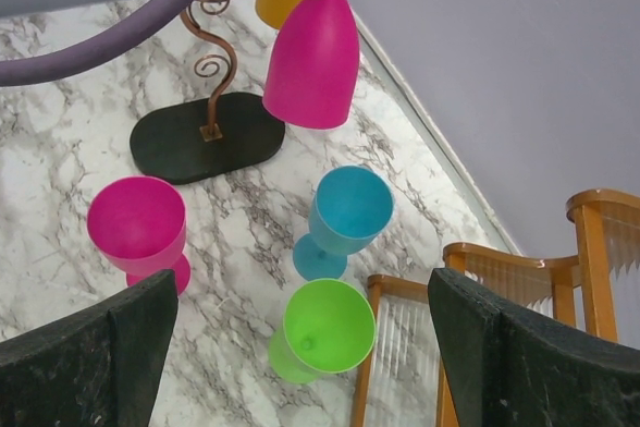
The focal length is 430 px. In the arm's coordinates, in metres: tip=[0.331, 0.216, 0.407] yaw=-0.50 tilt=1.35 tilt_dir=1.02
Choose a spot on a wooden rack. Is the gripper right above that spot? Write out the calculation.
Wooden rack: pixel (590, 254)
Going straight down, the gripper lands at: (240, 390)
Error right in the image ≈ 0.230 m
Error up in the image ≈ 0.067 m
Image right, in the arm's axes = (cos(yaw), sin(yaw)) = (cos(-0.50), sin(-0.50)) = (0.878, -0.479)
Image up, in the arm's axes = (-sin(yaw), cos(yaw)) = (0.479, 0.878)
Move = error right × image right + error up × image up = 0.230 × (0.878, -0.479) + 0.067 × (0.479, 0.878) = (0.234, -0.051) m
New position = tip + move = (0.331, 0.216) + (0.234, -0.051) = (0.565, 0.165) m
Distance to move = √(0.234² + (-0.051)²) = 0.239 m
Lined up (within 0.02 m)? 0.239 ≥ 0.02, so no
